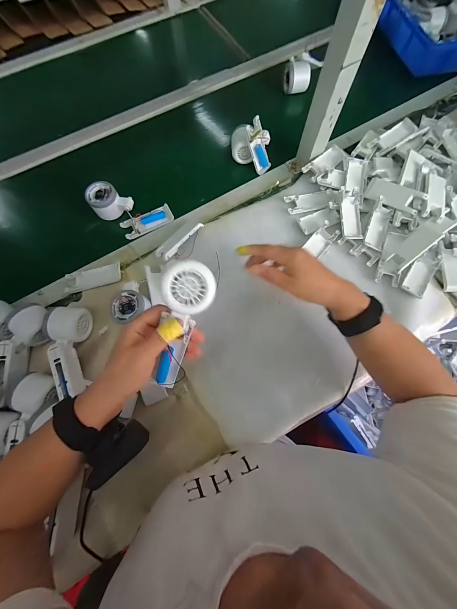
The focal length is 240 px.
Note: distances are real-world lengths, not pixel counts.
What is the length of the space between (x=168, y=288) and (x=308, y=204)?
38.4 centimetres

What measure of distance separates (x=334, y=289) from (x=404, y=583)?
0.820ft

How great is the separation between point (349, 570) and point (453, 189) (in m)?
0.613

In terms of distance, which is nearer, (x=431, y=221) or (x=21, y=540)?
(x=21, y=540)

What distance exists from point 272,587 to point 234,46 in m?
1.019

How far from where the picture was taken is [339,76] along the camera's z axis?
366 millimetres

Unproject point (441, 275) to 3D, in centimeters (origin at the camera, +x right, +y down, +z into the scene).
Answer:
(39.6, -5.4, 44.8)

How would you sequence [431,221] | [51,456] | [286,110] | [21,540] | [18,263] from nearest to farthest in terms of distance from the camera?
[21,540]
[51,456]
[431,221]
[286,110]
[18,263]

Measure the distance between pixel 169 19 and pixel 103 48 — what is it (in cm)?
21.0

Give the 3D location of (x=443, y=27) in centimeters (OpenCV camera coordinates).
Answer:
(54.9, -70.6, 60.2)

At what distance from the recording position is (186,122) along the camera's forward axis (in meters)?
0.525

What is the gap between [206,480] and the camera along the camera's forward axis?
0.278 m

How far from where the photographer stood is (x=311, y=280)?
0.306 m

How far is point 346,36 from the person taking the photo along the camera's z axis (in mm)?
324

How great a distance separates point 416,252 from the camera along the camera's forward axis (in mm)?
438

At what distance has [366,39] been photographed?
0.332 metres

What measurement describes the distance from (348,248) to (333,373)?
9.53 inches

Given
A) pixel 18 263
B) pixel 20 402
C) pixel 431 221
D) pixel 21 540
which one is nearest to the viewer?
pixel 21 540

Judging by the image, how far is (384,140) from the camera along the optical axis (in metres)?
0.509

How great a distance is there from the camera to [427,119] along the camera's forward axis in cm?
53.6

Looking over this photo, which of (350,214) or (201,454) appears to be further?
(350,214)

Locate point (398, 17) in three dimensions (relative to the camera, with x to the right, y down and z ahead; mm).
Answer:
(415, -697, 573)
